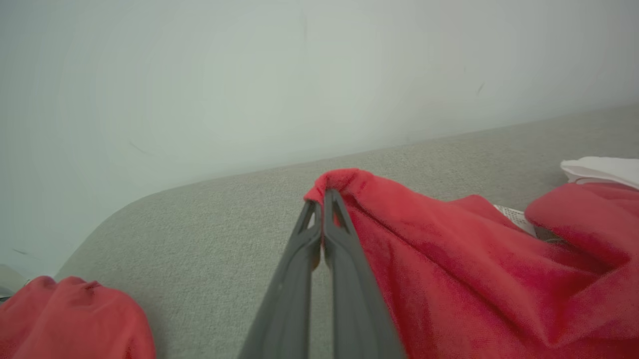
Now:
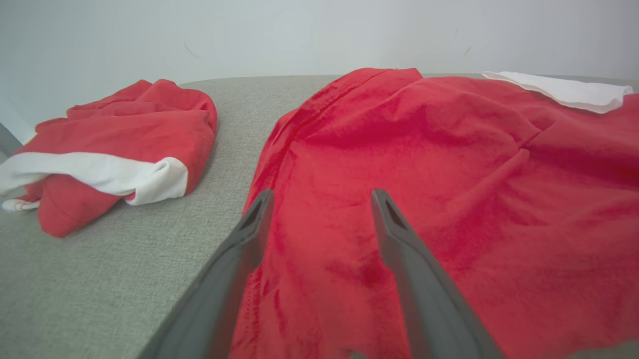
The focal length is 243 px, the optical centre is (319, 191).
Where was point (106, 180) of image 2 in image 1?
out of view
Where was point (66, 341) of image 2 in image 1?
out of view
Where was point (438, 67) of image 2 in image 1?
[446, 121]
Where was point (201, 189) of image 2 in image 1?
out of view
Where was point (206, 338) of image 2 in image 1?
on the gripper
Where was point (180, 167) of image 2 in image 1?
out of view
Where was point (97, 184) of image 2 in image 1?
out of view
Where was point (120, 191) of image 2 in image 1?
out of view
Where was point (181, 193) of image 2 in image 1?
out of view
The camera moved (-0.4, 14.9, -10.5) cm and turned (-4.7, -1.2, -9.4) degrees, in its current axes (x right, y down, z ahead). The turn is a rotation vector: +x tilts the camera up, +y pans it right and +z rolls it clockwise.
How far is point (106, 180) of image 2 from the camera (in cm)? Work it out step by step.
Same point in image 1: out of view, so can't triangulate
Depth by eye: about 16.5 cm
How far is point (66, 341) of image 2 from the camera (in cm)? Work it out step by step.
Same point in image 1: out of view, so can't triangulate
Depth by eye: about 13.2 cm
